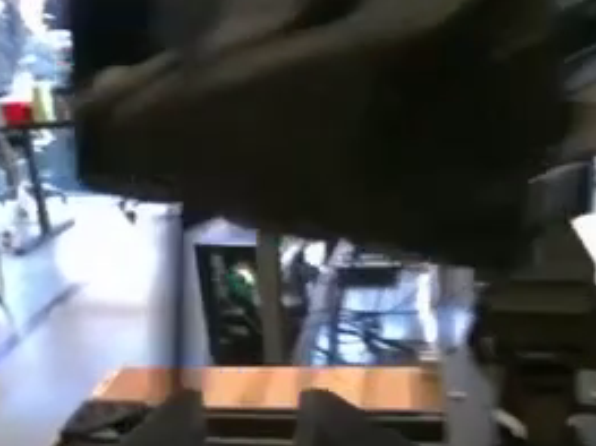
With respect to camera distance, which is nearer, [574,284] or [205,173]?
[205,173]

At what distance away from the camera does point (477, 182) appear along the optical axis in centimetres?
13.6

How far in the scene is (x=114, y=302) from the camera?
3.641 metres

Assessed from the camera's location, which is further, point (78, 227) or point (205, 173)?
point (78, 227)

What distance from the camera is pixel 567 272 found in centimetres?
52.4

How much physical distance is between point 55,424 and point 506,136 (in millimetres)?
2569

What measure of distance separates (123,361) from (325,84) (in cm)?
291.5

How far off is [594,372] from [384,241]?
45.7cm

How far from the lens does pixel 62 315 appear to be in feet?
11.430

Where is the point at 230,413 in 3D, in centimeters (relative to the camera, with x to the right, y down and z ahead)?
(-6.3, 17.6, 66.7)

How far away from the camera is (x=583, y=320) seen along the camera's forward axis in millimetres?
512

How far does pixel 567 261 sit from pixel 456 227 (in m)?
0.422

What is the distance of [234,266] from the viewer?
2571 mm

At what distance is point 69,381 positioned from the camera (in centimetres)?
278.5

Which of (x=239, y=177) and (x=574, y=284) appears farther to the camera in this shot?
(x=574, y=284)

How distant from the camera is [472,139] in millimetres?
135

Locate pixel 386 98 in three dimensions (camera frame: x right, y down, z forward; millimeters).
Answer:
(14, -21, 130)

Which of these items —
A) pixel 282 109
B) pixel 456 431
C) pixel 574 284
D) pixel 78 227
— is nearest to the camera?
pixel 282 109

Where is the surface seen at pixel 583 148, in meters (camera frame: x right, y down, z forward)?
(0.049, -0.013, 0.139)

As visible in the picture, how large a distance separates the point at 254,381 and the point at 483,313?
1.011ft

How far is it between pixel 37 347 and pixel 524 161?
3.265 m

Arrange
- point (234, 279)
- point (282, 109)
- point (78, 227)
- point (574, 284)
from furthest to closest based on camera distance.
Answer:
point (78, 227), point (234, 279), point (574, 284), point (282, 109)

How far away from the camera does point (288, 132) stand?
13.1 cm
